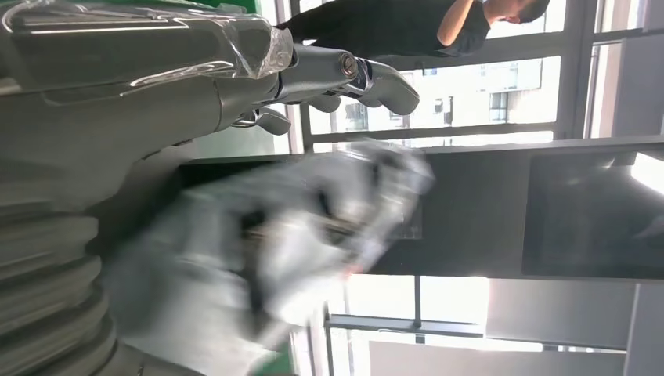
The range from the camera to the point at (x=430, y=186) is 33 cm.
